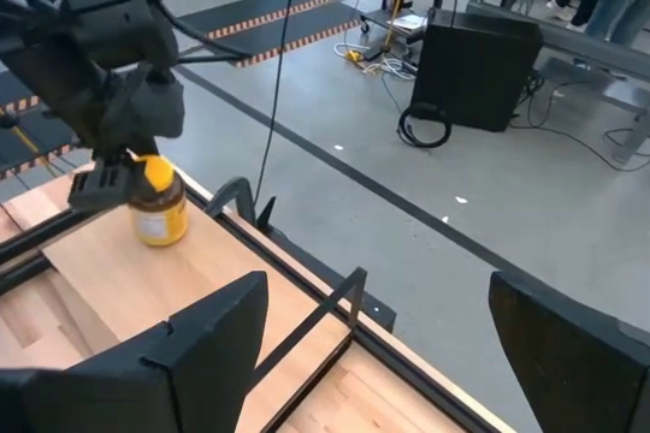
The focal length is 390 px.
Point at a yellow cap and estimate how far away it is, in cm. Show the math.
Location: (160, 173)
Edge pixels: (150, 155), (167, 187)
Apparent size = sqrt((167 - 150)**2 + (187 - 155)**2) = 36 px
True size ~ 4.4 cm
Distance from the camera = focal length * true size / apparent size = 390 * 4.4 / 36 = 47.7 cm
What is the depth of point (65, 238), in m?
0.559
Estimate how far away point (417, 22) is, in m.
3.076
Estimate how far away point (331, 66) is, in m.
2.848
